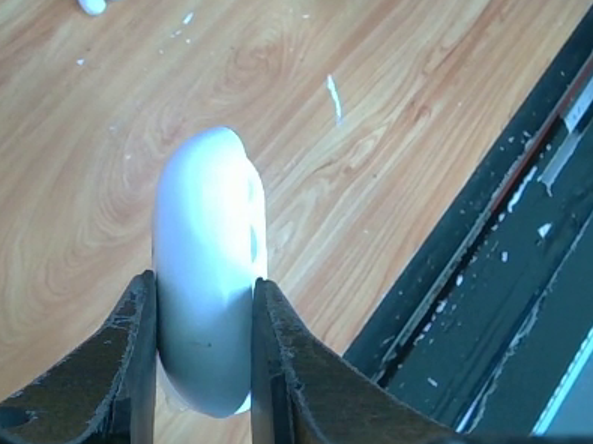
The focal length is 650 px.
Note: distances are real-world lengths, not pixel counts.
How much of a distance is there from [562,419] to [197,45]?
1.225 ft

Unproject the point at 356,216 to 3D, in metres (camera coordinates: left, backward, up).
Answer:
(-0.037, -0.426, 0.004)

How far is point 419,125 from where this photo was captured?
452mm

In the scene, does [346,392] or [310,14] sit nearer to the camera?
[346,392]

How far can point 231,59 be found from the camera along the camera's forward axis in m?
0.39

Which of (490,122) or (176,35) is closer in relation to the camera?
(176,35)

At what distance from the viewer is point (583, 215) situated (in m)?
0.52

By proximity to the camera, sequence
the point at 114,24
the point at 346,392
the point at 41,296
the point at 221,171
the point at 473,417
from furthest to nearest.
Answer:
the point at 473,417 > the point at 114,24 > the point at 41,296 > the point at 221,171 > the point at 346,392

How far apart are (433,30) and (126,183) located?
242 millimetres

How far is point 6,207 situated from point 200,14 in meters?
0.16

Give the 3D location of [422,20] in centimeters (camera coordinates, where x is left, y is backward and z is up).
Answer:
(-8.5, -45.8, 13.9)

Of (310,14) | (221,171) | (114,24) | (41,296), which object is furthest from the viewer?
(310,14)

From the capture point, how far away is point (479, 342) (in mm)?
468

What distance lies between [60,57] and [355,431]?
321 millimetres

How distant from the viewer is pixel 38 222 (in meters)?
0.33

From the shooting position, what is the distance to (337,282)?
1.369 ft

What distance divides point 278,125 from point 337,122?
4.2cm

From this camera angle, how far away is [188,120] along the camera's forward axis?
374 mm

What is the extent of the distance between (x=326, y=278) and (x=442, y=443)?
373 millimetres

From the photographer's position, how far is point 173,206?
13.9cm

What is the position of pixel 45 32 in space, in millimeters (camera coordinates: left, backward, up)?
(136, -337, 103)

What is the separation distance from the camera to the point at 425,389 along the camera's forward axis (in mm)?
446

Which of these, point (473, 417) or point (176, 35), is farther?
point (473, 417)
